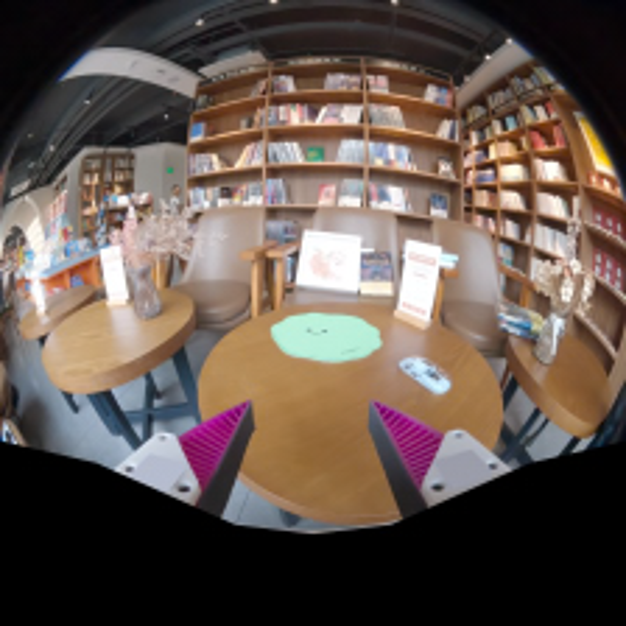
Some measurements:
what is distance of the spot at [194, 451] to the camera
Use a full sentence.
The range from the camera to the spot at [194, 451] is 0.3 feet.
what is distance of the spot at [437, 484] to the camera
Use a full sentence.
The range from the camera to the spot at [437, 484] is 0.2 feet.
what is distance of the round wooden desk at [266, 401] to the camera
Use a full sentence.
The range from the camera to the round wooden desk at [266, 401] is 1.2 feet.
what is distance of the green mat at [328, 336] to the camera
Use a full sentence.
The range from the camera to the green mat at [328, 336] is 1.8 feet.
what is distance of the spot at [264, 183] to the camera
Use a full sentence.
The range from the camera to the spot at [264, 183] is 6.3 feet.
